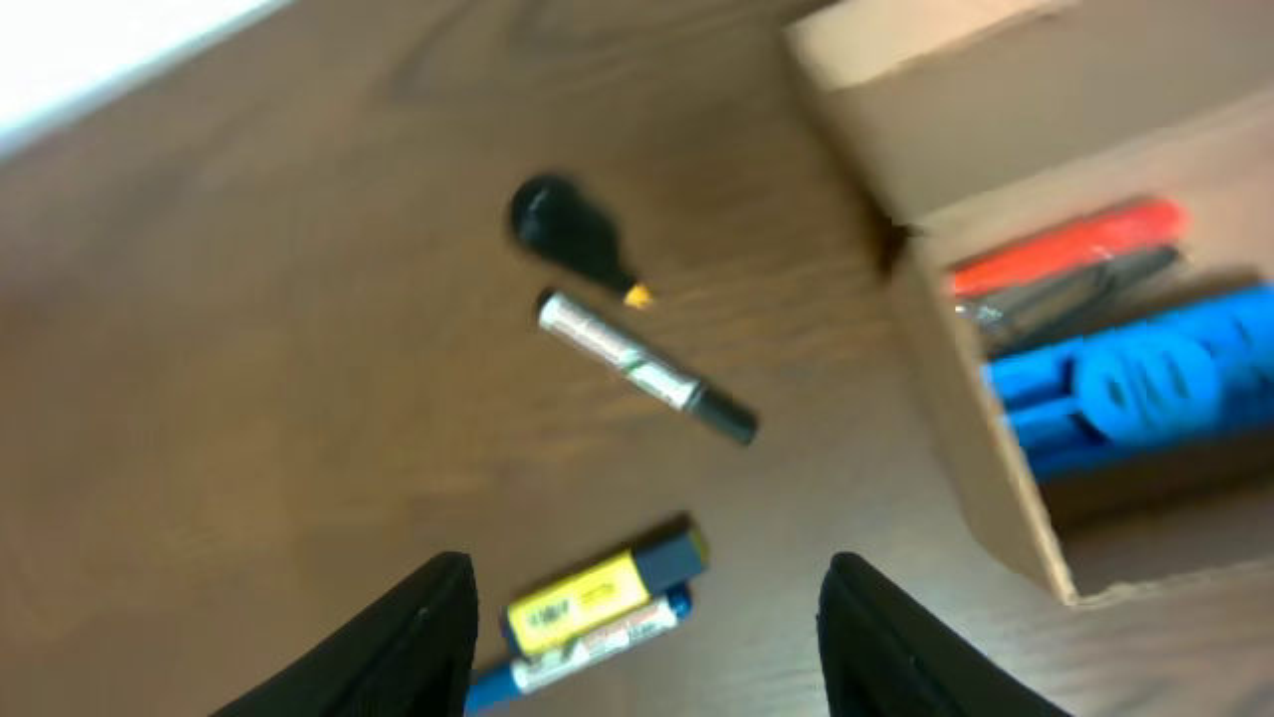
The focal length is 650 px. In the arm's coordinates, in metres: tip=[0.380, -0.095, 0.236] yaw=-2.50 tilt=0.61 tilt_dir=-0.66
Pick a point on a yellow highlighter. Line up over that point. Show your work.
Yellow highlighter: at (600, 586)
Where the gripper would land: (727, 486)
Offset right in the picture ≈ -0.064 m
Offset up in the picture ≈ -0.051 m
Picture right, in the arm's axes = (cos(yaw), sin(yaw)) = (cos(-2.50), sin(-2.50)) = (-0.801, -0.598)
Picture up, in the arm's axes = (-sin(yaw), cos(yaw)) = (0.598, -0.801)
Move = offset right * picture right + offset up * picture up = -0.064 * (-0.801, -0.598) + (-0.051) * (0.598, -0.801) = (0.021, 0.079) m
Target = tip + move = (0.380, -0.095) + (0.021, 0.079) = (0.401, -0.016) m
Length of the move = sqrt(0.021^2 + 0.079^2) = 0.082 m
Lined up before the move (within 0.02 m)? 0.082 >= 0.02, so no
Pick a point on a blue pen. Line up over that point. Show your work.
Blue pen: at (600, 642)
Where the gripper would land: (727, 486)
Offset right in the picture ≈ -0.064 m
Offset up in the picture ≈ -0.078 m
Picture right, in the arm's axes = (cos(yaw), sin(yaw)) = (cos(-2.50), sin(-2.50)) = (-0.801, -0.598)
Picture up, in the arm's axes = (-sin(yaw), cos(yaw)) = (0.598, -0.801)
Move = offset right * picture right + offset up * picture up = -0.064 * (-0.801, -0.598) + (-0.078) * (0.598, -0.801) = (0.005, 0.101) m
Target = tip + move = (0.380, -0.095) + (0.005, 0.101) = (0.385, 0.006) m
Length of the move = sqrt(0.005^2 + 0.101^2) = 0.101 m
Lined up before the move (within 0.02 m)? 0.101 >= 0.02, so no
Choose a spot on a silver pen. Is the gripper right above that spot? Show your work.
Silver pen: at (641, 369)
Where the gripper would land: (727, 486)
Offset right in the picture ≈ -0.044 m
Offset up in the picture ≈ 0.060 m
Picture right, in the arm's axes = (cos(yaw), sin(yaw)) = (cos(-2.50), sin(-2.50)) = (-0.801, -0.598)
Picture up, in the arm's axes = (-sin(yaw), cos(yaw)) = (0.598, -0.801)
Move = offset right * picture right + offset up * picture up = -0.044 * (-0.801, -0.598) + 0.060 * (0.598, -0.801) = (0.071, -0.022) m
Target = tip + move = (0.380, -0.095) + (0.071, -0.022) = (0.451, -0.117) m
Length of the move = sqrt(0.071^2 + (-0.022)^2) = 0.074 m
Lined up (within 0.02 m)? 0.074 >= 0.02, so no
